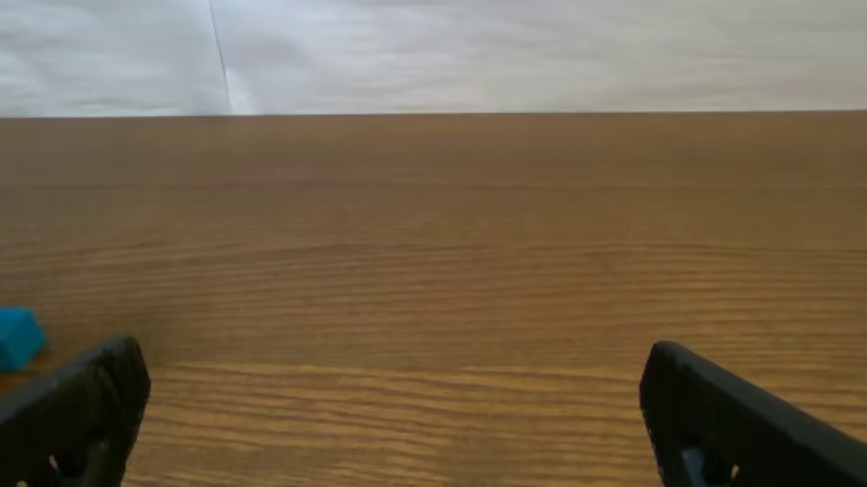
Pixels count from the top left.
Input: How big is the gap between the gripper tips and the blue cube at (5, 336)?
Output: 31.6 cm
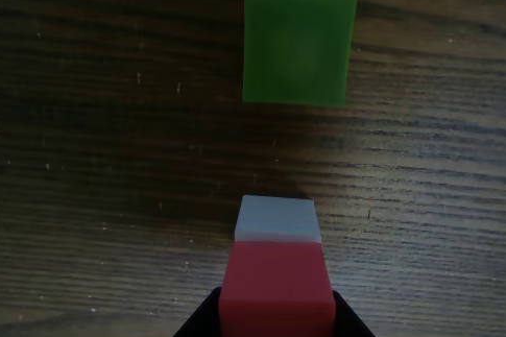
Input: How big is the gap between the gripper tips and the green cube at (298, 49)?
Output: 7.1 cm
